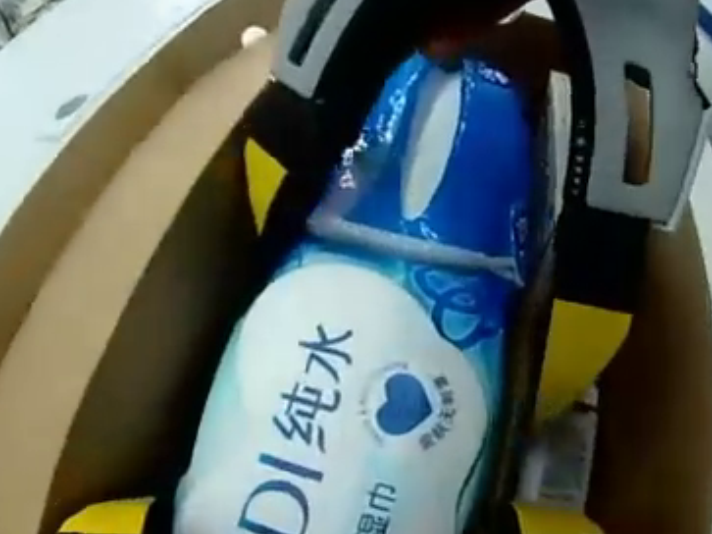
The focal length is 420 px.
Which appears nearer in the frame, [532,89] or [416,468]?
[416,468]

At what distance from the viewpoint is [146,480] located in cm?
10.1

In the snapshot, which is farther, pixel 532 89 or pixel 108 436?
pixel 532 89

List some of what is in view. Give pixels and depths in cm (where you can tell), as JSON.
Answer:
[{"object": "small bottle", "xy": [571, 444], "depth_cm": 12.3}, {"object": "open cardboard shoe box", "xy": [50, 364]}, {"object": "blue tissue pack", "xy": [452, 150], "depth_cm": 16.1}]

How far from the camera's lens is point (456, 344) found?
0.117 m

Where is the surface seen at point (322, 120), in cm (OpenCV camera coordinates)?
(-0.9, -4.2, 11.5)

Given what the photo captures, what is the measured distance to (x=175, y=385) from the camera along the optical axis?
11.4 centimetres

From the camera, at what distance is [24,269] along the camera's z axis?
0.546 feet

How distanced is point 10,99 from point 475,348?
60.7 cm

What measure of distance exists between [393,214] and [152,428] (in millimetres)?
108

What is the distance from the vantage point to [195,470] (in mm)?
97

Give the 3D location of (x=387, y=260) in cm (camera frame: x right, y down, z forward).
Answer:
(1.0, -0.2, 14.0)

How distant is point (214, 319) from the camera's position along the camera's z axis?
5.15 inches

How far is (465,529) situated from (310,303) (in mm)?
77

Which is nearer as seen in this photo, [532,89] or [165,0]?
[532,89]

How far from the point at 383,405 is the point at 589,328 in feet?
0.182

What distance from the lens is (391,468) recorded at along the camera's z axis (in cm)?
9.4

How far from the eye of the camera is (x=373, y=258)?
0.140 metres
